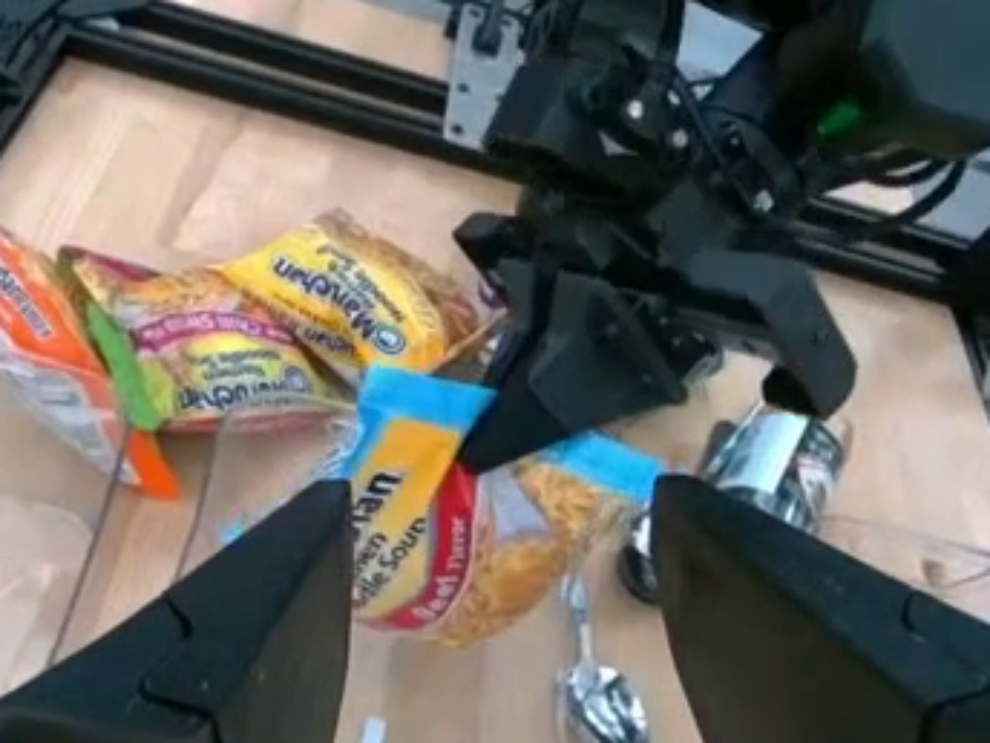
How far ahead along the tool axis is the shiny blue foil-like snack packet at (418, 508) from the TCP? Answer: Something like 18.9 cm.
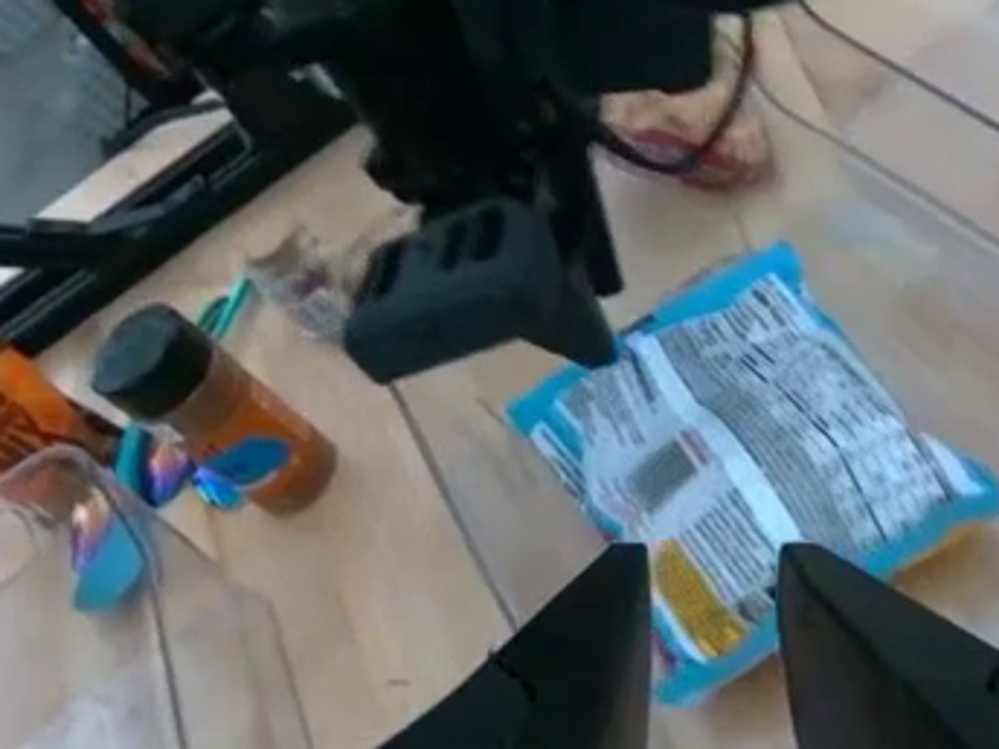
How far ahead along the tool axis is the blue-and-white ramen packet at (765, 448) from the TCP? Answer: Something like 18.0 cm.
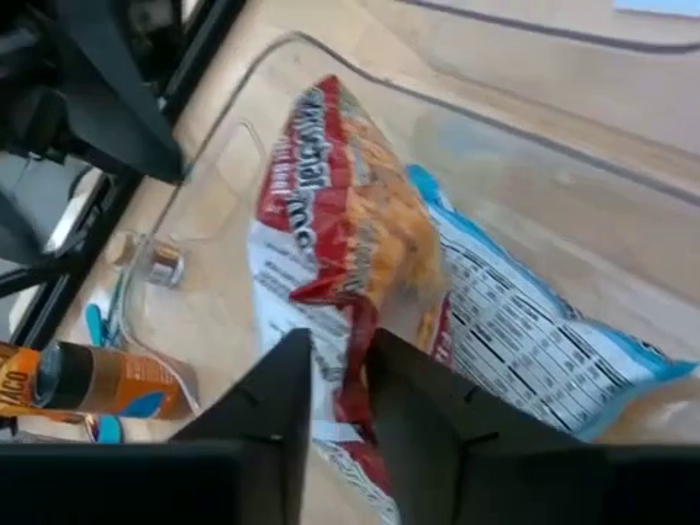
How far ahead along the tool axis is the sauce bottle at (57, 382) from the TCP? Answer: Something like 15.6 cm.
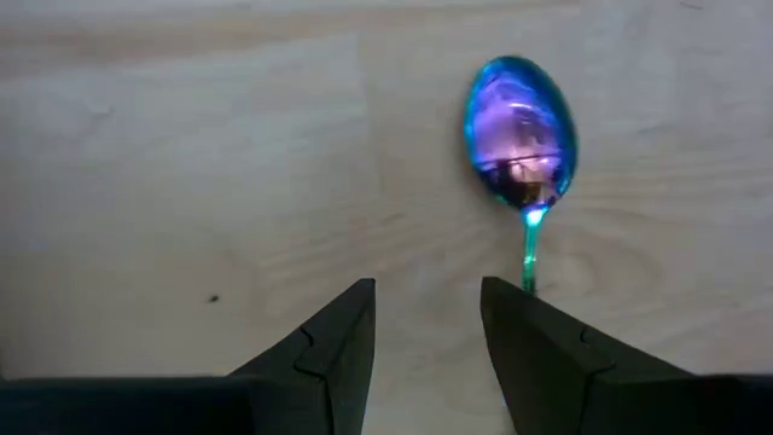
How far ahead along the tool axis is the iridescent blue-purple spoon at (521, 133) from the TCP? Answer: Something like 0.7 cm.
